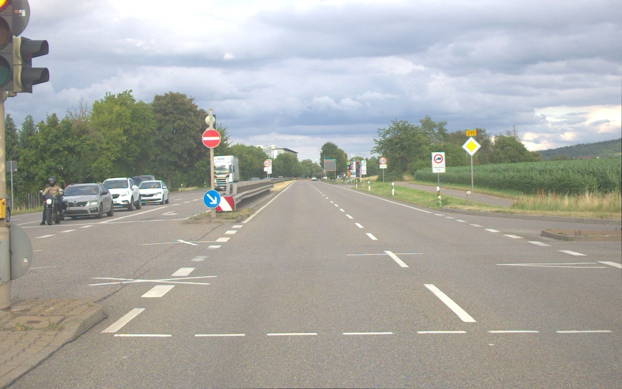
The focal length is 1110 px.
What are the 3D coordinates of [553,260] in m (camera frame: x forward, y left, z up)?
(20.21, -4.45, -1.26)

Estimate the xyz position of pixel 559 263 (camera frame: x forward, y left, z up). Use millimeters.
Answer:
(19444, -4395, -1273)

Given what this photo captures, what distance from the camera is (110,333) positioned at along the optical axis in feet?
34.8

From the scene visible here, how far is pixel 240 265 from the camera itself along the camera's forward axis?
747 inches

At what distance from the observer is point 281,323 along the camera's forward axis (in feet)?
37.7

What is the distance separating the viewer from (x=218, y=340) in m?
10.2

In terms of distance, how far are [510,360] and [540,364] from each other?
303 mm

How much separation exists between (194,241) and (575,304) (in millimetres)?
13573

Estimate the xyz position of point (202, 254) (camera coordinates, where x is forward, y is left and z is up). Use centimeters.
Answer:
(2135, 204, -122)

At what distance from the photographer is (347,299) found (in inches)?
536

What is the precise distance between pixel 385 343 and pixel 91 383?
2.96 m

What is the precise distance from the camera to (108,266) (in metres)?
18.9

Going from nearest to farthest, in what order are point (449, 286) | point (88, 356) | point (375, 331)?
point (88, 356)
point (375, 331)
point (449, 286)

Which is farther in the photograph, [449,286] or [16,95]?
[449,286]

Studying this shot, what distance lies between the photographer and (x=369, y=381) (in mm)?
8221

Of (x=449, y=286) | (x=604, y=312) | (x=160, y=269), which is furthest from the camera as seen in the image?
(x=160, y=269)

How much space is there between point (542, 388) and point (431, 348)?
6.51ft

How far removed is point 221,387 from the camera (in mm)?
8027

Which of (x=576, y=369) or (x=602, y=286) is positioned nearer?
(x=576, y=369)

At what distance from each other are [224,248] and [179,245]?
1.44 metres

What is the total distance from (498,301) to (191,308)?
3.69m

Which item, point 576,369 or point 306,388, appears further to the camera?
point 576,369

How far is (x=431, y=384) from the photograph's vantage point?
8009mm
